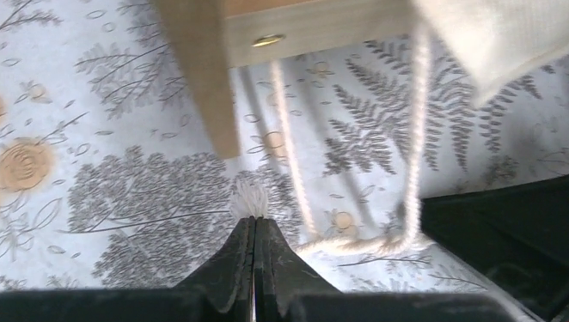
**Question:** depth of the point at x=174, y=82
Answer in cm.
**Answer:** About 21.4 cm

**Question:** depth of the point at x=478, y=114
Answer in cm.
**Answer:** About 22.7 cm

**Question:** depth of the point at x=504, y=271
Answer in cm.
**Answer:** About 16.3 cm

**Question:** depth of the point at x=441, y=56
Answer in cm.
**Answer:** About 23.1 cm

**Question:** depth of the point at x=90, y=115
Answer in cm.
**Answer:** About 20.6 cm

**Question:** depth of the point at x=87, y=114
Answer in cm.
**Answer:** About 20.6 cm

